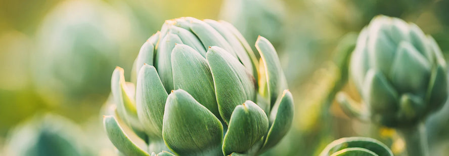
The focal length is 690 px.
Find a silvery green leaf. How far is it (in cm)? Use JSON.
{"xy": [229, 81], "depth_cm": 40.7}
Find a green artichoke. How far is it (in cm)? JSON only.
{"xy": [397, 73], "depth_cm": 49.0}
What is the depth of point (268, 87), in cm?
43.0
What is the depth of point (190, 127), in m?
0.404
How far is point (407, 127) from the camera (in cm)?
50.6
